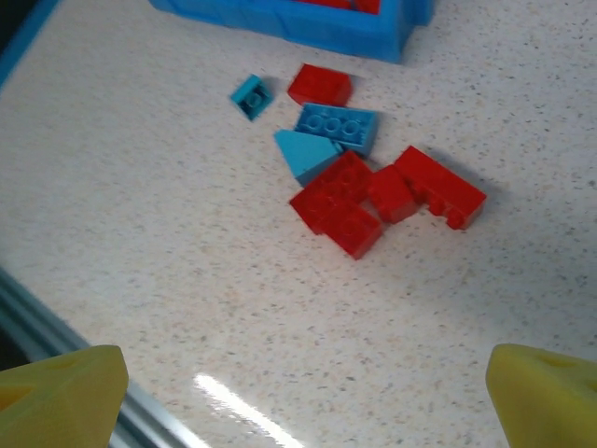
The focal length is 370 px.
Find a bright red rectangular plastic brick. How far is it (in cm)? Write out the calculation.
Position in the image: (390, 196)
Opposite edges: (376, 172), (403, 219)
Size in the image = sqrt((403 - 376)**2 + (219 - 172)**2) = 54 px
Real size ~ 4.0 cm
Distance = focal length * real size / size in the image = 370 * 4.0 / 54 = 27.4 cm
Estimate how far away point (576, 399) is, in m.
0.065
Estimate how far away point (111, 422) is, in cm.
8.8
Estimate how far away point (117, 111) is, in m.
0.427
